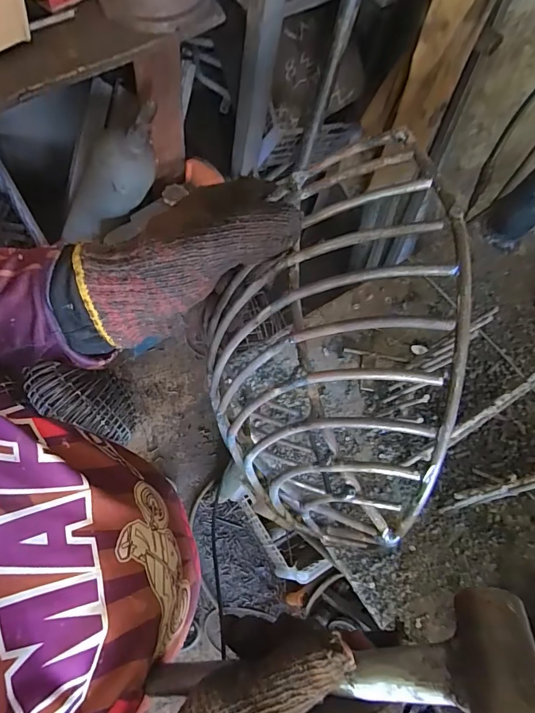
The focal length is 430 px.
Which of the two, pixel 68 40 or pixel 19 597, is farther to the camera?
pixel 68 40

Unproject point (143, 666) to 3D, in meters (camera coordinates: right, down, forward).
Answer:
(-0.087, 0.219, 0.249)

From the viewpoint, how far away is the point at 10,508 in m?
0.20

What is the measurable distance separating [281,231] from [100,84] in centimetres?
119.9

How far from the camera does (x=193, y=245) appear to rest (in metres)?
0.25

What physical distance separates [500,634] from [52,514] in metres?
0.24

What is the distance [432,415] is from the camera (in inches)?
19.99

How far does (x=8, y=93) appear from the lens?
2.591ft

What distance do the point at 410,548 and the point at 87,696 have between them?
33.7 cm

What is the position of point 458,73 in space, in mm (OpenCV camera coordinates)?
(332, -499, 996)

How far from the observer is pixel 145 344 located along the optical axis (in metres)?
1.42

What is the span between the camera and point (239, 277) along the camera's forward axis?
0.27 metres

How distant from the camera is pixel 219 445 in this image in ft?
4.33

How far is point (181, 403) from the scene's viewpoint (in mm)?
1381

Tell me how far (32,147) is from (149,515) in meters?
1.63

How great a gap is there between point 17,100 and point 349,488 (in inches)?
36.58

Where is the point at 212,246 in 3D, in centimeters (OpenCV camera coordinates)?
(-3.5, -5.3, 24.6)

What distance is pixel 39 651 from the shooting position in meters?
0.19
